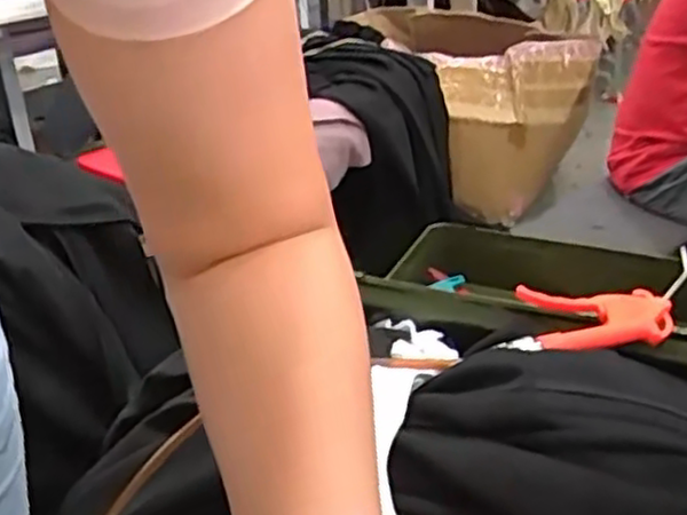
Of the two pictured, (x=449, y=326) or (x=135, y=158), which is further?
(x=449, y=326)

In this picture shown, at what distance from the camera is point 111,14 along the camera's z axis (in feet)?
0.882

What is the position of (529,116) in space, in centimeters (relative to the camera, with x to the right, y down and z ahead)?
(54.4, -41.4, 238.9)

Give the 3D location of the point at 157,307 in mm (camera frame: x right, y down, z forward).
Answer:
(-350, 94, 1571)

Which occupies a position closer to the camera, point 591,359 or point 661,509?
point 661,509

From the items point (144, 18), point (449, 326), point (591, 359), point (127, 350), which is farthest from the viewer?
point (127, 350)

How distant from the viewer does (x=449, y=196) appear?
2.351 m

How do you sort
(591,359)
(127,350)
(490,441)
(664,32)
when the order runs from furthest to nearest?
1. (127,350)
2. (664,32)
3. (591,359)
4. (490,441)

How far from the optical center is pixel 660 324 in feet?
2.243

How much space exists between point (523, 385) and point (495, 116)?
1.929 meters

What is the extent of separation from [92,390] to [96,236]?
1.033 feet

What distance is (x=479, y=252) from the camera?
3.919 feet

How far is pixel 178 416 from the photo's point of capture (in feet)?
2.140

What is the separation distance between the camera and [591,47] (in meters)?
2.363

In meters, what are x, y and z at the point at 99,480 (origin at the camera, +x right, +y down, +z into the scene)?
(-0.199, 0.182, 0.681)

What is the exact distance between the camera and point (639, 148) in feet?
4.358

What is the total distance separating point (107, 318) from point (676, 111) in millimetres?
1028

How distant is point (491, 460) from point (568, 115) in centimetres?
202.6

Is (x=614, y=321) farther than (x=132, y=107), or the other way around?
(x=614, y=321)

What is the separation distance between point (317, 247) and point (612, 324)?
0.408 m

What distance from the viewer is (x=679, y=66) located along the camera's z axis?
4.267 feet

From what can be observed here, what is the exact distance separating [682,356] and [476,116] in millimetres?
1810

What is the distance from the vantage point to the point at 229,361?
0.325 m
